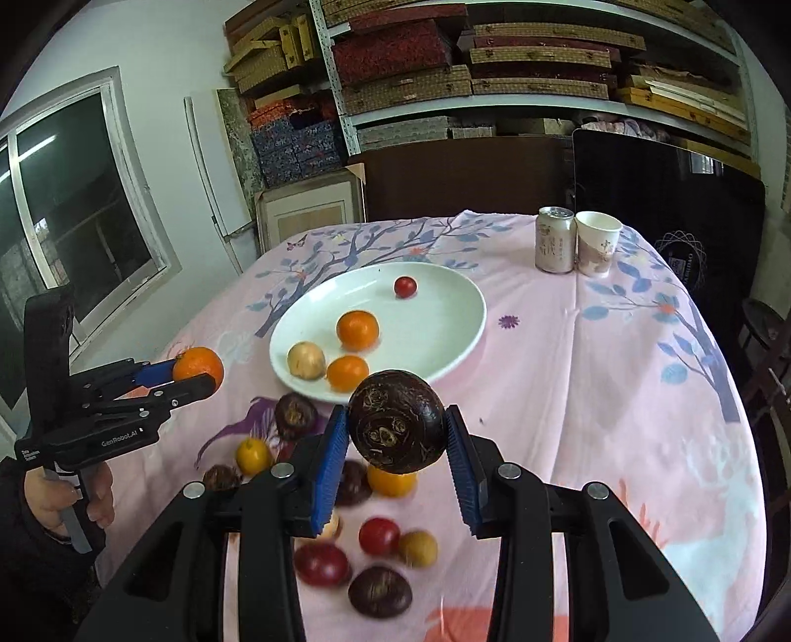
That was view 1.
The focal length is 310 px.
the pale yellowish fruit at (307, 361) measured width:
4.1 cm
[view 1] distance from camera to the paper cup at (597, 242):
34.1 cm
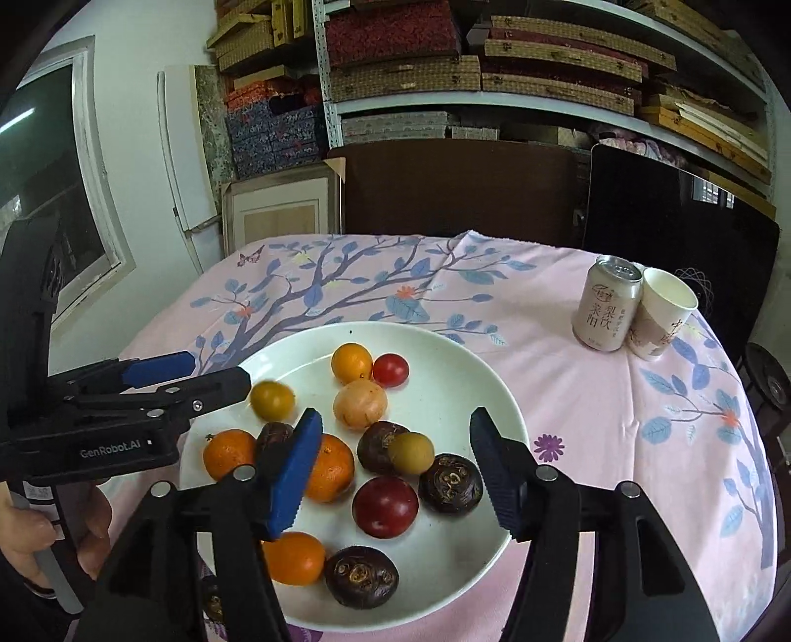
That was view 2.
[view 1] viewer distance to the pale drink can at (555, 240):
37.7 cm
